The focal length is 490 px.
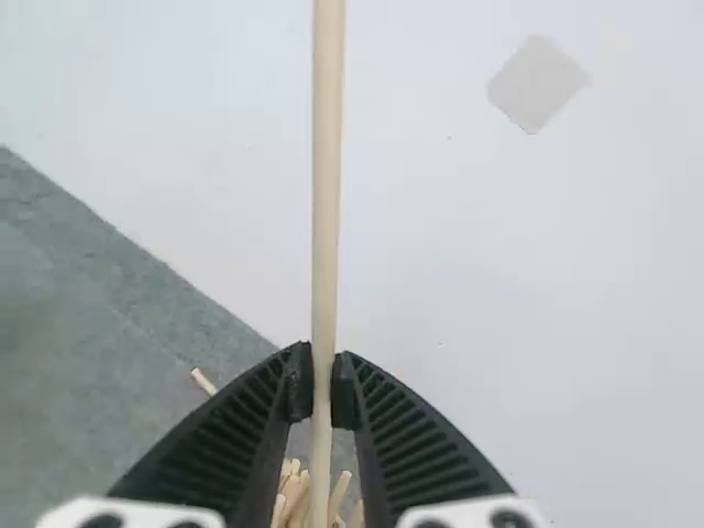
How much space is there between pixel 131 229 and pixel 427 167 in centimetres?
32.9

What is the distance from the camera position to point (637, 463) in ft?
1.677

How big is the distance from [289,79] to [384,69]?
86 mm

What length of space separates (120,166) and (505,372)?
45.5cm

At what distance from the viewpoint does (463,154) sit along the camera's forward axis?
429 millimetres

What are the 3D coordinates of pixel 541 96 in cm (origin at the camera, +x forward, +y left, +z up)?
(39.4, -14.2, 13.3)

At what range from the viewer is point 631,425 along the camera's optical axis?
1.621 feet

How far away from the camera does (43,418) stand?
357 millimetres

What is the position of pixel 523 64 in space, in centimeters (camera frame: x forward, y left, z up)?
(38.9, -12.6, 15.6)

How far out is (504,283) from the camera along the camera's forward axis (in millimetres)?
467

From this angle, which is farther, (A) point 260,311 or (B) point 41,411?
(A) point 260,311

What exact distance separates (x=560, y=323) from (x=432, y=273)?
12.8 cm

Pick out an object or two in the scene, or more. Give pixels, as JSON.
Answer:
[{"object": "held chopstick", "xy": [327, 165]}]

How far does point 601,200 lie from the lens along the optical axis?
41.5 centimetres

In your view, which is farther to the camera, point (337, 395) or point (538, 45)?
point (538, 45)

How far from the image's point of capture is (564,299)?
458 millimetres

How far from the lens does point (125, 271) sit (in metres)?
0.496

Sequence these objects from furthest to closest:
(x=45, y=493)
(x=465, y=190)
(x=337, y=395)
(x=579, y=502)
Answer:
(x=579, y=502) > (x=465, y=190) > (x=45, y=493) > (x=337, y=395)
